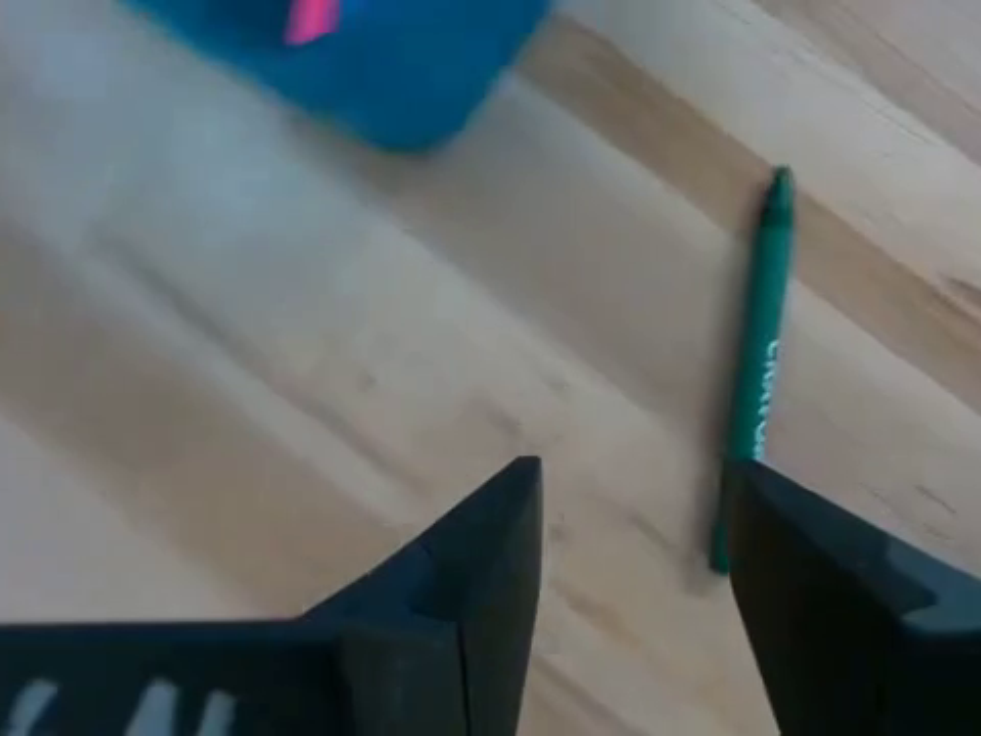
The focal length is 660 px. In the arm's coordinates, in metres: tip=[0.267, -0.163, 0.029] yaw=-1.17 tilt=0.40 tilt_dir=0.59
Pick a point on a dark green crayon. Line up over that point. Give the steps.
Dark green crayon: at (753, 389)
Spot straight below the gripper: (637, 457)
Error right in the image ≈ 0.025 m
Error up in the image ≈ 0.015 m
Image right, in the arm's axes = (cos(yaw), sin(yaw)) = (cos(-1.17), sin(-1.17)) = (0.390, -0.921)
Image up, in the arm's axes = (-sin(yaw), cos(yaw)) = (0.921, 0.390)
Move = error right * image right + error up * image up = 0.025 * (0.390, -0.921) + 0.015 * (0.921, 0.390) = (0.024, -0.017) m
Goal = tip + move = (0.267, -0.163) + (0.024, -0.017) = (0.291, -0.180) m
Distance to move = sqrt(0.024^2 + (-0.017)^2) = 0.029 m
Lined up already (within 0.02 m)? 0.029 >= 0.02, so no
